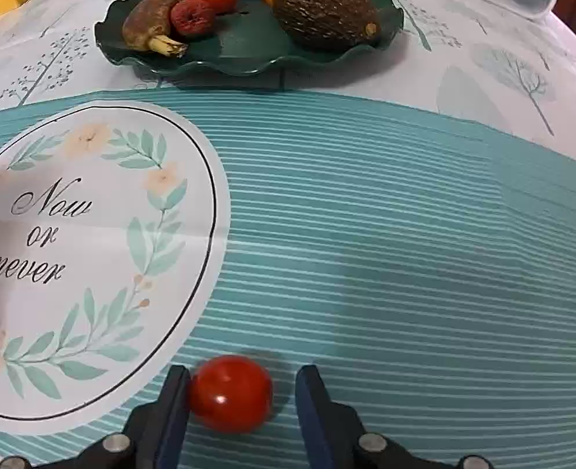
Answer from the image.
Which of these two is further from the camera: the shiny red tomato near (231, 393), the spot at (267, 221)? the spot at (267, 221)
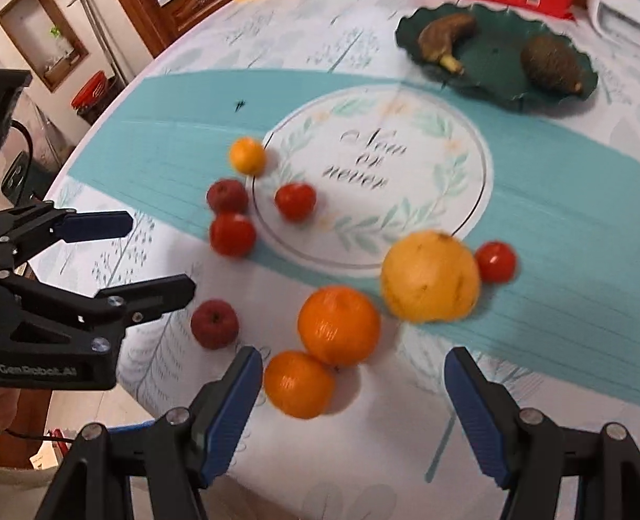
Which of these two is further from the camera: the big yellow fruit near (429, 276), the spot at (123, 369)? the spot at (123, 369)
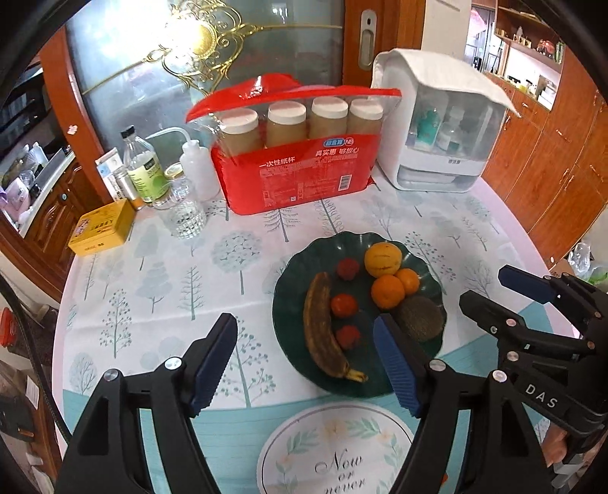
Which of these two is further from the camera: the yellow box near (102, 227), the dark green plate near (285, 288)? the yellow box
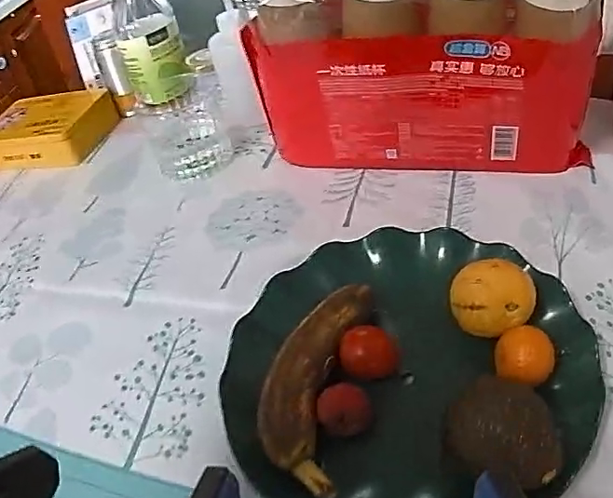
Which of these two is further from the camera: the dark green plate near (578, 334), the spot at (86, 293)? the spot at (86, 293)
